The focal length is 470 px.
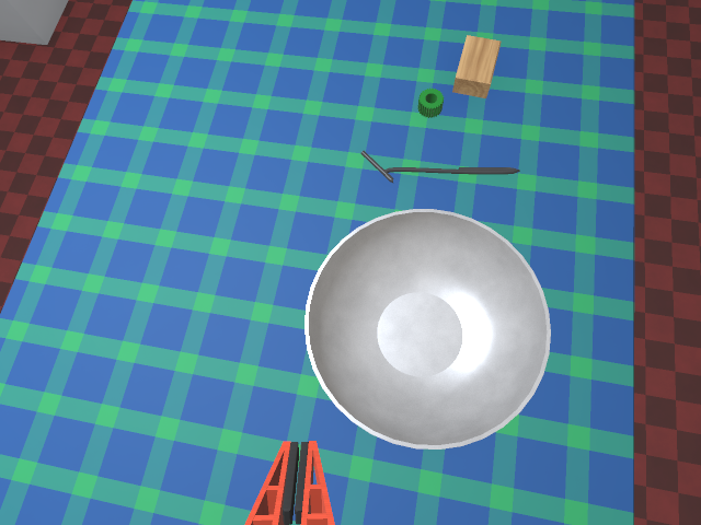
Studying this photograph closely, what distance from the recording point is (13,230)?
121.6 centimetres

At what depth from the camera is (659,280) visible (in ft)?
3.487

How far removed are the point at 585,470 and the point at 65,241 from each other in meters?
0.542

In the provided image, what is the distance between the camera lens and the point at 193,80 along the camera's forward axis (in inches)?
21.82

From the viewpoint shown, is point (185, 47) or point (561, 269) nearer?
point (561, 269)

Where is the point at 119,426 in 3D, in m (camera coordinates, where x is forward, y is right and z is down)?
(0.433, -0.210, 0.149)

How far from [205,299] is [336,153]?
8.04 inches

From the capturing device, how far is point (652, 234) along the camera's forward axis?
3.602 ft

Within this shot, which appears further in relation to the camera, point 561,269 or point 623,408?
point 561,269

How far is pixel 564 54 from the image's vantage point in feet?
1.742

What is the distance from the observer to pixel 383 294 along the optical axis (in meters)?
0.450

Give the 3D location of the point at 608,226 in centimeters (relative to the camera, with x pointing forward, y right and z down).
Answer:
(46.3, 25.1, -3.5)

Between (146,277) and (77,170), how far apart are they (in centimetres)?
15.9

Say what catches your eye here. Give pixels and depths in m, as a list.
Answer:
- block [477, 67]: 0.502 m
- gear [431, 103]: 0.503 m
- bowl [427, 328]: 0.439 m

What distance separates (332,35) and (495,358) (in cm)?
41.0

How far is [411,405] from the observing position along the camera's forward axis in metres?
0.408

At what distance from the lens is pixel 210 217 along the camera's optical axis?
495 mm

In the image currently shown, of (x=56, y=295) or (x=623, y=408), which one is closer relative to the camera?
(x=623, y=408)
